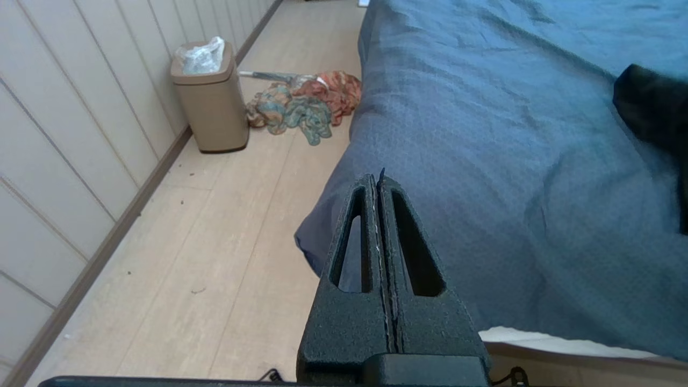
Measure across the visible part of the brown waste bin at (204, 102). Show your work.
Real span ≈ 19.0 cm
Edge pixels: (184, 108), (241, 93)
Apparent span = √((241 − 184)² + (108 − 93)²) = 59 px
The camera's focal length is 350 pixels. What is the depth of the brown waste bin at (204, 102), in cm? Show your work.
Distance = focal length × real span / apparent span = 350 × 19.0 / 59 = 112.7 cm
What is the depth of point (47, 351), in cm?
88.7
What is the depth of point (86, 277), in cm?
98.3
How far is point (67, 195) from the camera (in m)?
0.898
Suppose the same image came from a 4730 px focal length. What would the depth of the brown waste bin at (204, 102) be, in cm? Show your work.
Distance = focal length × real span / apparent span = 4730 × 19.0 / 59 = 1523.2 cm
